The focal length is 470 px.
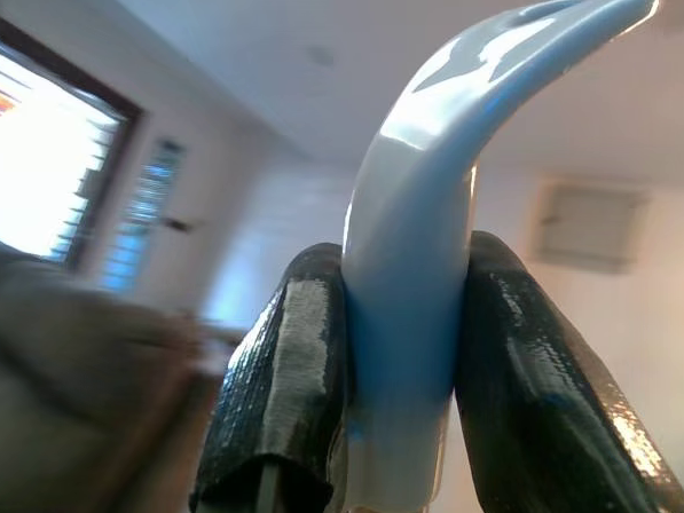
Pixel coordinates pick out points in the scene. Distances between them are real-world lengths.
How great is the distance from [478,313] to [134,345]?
2.829ft

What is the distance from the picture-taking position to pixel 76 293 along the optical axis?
939mm

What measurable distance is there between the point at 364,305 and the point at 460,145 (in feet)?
0.091

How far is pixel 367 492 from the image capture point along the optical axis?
9.6 centimetres

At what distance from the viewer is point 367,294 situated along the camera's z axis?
7.3cm

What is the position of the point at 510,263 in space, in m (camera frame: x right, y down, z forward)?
(0.028, 0.001, 0.076)

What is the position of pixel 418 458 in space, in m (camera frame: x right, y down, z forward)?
(0.015, 0.039, 0.090)

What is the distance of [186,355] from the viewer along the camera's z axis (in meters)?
0.878

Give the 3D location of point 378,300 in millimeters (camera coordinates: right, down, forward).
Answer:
(6, 7, 73)

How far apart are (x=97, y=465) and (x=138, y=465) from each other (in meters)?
0.075

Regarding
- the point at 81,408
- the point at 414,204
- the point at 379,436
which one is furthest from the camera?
the point at 81,408

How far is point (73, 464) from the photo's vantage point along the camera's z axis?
76.7 cm

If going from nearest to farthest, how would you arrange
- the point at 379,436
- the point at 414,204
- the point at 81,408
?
1. the point at 414,204
2. the point at 379,436
3. the point at 81,408

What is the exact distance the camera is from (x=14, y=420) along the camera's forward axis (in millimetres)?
822

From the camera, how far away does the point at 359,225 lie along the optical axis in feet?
0.241

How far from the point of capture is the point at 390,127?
0.075m

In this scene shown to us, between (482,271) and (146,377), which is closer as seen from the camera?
(482,271)

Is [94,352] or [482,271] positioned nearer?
[482,271]

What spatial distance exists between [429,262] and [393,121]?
2.4 cm

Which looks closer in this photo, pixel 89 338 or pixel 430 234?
pixel 430 234

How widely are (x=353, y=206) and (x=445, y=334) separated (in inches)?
1.01

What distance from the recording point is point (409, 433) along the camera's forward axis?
87 millimetres
